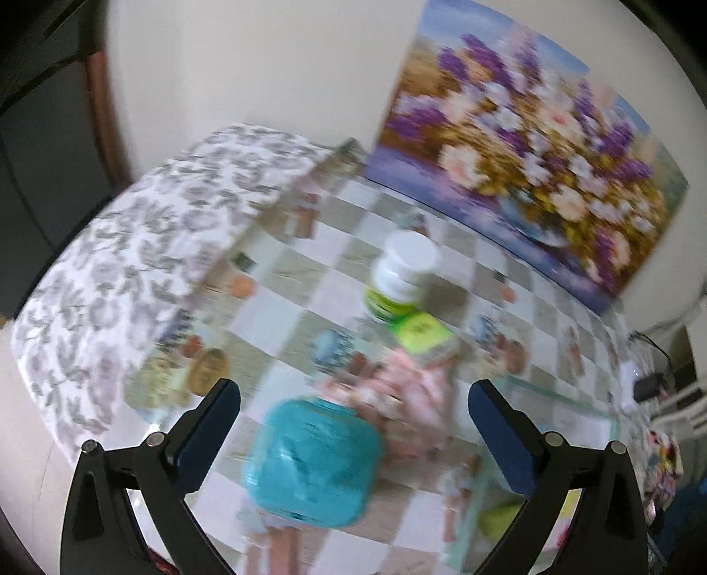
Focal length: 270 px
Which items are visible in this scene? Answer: The scene contains a bottle, a small box, a teal rounded object, a pink item, a tray, a patterned cloth and a picture.
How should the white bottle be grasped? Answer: Gently around its sides, kept upright.
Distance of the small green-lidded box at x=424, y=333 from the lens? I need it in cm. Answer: 25.5cm.
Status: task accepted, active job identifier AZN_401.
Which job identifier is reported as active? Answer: The active job identifier is AZN_401.
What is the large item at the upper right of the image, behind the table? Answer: It is a colourful picture of flowers in a vase.
